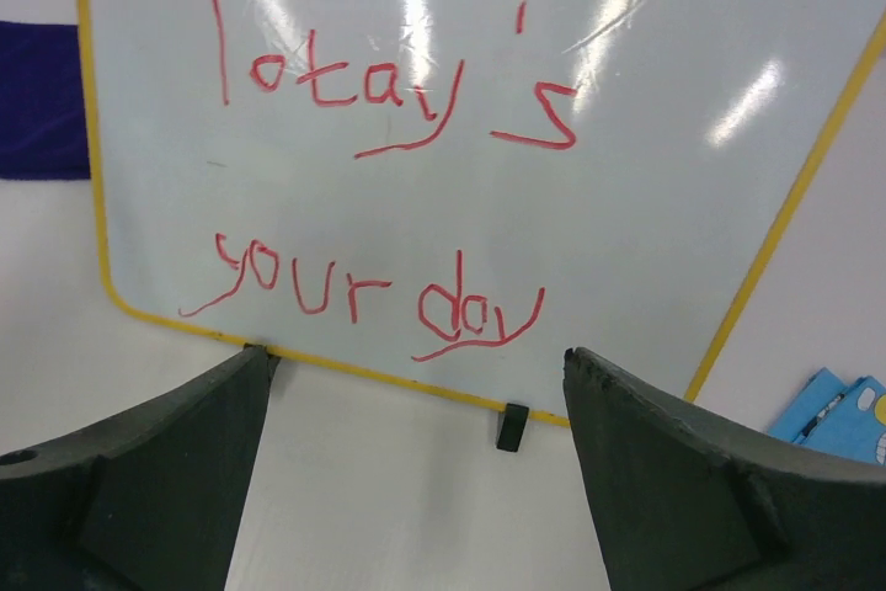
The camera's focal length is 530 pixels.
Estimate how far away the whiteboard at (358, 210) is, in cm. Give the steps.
Physical size ≈ 35.3 cm
Edge pixels: (97, 210), (789, 210)
Size in the image = 789 − 97 = 692 px
Distance from the camera = focal length × physical size / size in the image = 530 × 35.3 / 692 = 27.0 cm
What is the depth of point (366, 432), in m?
0.33
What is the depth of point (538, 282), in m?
0.28
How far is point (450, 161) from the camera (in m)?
0.26
